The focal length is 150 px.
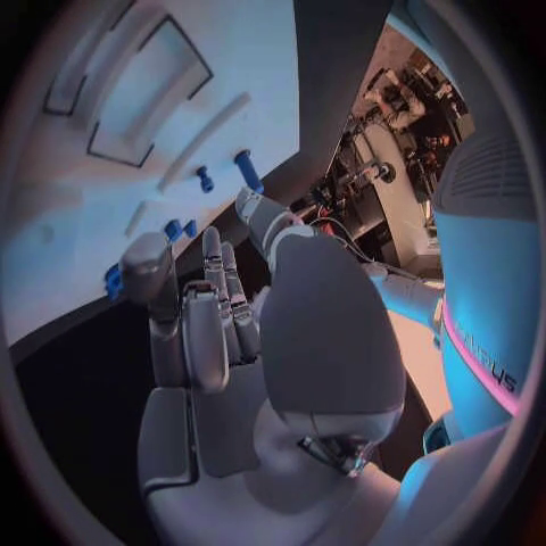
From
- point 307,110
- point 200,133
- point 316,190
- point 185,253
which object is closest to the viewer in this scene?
point 200,133

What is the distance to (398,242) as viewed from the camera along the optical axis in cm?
240.5

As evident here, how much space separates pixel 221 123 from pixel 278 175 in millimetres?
205

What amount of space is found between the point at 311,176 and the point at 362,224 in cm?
115.0

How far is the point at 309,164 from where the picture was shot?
0.332m

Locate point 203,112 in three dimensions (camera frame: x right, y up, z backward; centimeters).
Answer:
(-4.9, 9.5, -8.3)

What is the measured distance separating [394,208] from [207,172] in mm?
3325

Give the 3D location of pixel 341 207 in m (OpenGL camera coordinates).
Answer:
(0.306, 0.220, -0.582)

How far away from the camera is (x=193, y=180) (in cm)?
14.2

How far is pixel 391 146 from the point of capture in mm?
1787

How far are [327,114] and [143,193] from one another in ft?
0.823

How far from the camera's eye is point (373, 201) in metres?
1.217

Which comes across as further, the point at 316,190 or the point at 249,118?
the point at 316,190

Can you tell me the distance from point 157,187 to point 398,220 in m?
3.443

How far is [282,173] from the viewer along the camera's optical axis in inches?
11.59

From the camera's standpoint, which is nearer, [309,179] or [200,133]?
[200,133]

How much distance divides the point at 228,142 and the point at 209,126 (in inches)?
1.19

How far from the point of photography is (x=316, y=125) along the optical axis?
0.620ft

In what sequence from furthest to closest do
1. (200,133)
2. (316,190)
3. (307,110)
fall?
(316,190), (307,110), (200,133)

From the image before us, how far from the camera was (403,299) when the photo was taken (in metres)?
0.341

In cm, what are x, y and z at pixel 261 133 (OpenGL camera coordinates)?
(-0.9, 12.6, -14.6)

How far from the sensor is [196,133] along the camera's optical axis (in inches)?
3.79

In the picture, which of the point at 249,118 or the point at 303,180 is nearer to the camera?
the point at 249,118
